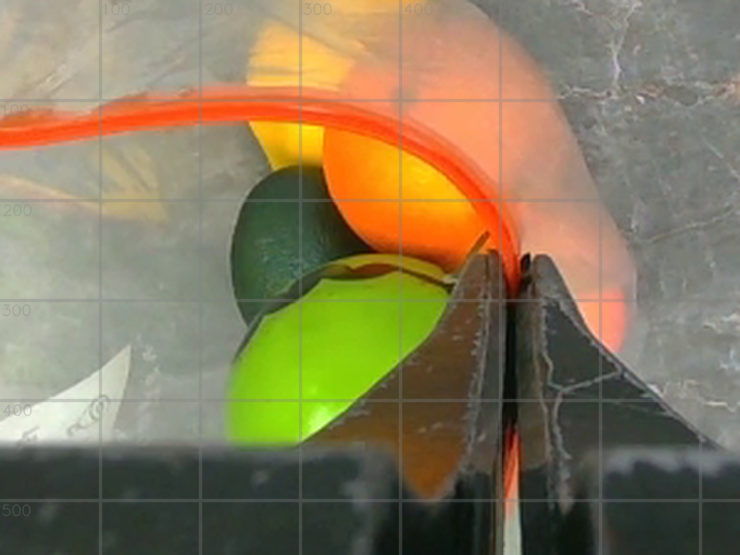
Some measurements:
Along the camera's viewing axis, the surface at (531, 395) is nine centimetres out.
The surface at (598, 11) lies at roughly forty centimetres from the camera.
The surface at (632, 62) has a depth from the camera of forty centimetres.
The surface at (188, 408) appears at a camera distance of forty centimetres.
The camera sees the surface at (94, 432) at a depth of forty centimetres.
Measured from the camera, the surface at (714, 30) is forty centimetres away.
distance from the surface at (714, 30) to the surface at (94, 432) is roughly thirty centimetres
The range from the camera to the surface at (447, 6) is thirty-eight centimetres.
